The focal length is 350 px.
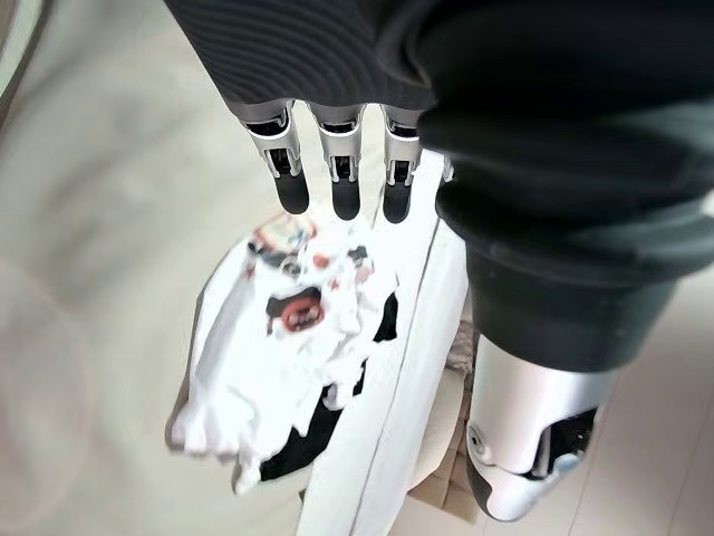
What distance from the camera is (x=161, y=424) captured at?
385mm

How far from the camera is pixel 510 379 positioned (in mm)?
80

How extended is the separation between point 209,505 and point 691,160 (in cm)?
58.9

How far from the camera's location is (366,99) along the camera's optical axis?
84 mm

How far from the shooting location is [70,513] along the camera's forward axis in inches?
13.57

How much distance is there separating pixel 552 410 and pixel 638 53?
0.07m

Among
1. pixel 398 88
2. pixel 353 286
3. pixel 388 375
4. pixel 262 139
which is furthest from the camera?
pixel 388 375

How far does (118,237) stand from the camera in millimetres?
339

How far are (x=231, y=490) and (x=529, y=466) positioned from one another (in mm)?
545

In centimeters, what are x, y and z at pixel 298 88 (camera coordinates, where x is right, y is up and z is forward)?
(-1.7, 4.8, 8.5)

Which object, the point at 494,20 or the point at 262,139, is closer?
the point at 494,20

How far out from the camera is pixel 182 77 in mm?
338

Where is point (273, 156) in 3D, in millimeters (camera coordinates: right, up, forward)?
(-39, 55, 147)

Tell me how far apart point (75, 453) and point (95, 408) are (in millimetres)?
48

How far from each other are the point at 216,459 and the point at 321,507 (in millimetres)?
473

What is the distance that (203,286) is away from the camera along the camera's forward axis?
0.38 m

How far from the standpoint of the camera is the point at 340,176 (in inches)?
6.83

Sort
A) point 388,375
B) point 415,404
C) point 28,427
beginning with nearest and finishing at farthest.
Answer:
point 28,427, point 388,375, point 415,404

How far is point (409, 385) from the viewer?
1125mm

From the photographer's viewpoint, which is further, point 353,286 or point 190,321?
point 353,286

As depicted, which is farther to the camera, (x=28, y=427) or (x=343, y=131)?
(x=28, y=427)

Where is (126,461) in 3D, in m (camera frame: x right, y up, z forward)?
(-0.251, -0.180, 0.367)

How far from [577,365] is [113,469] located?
0.45m
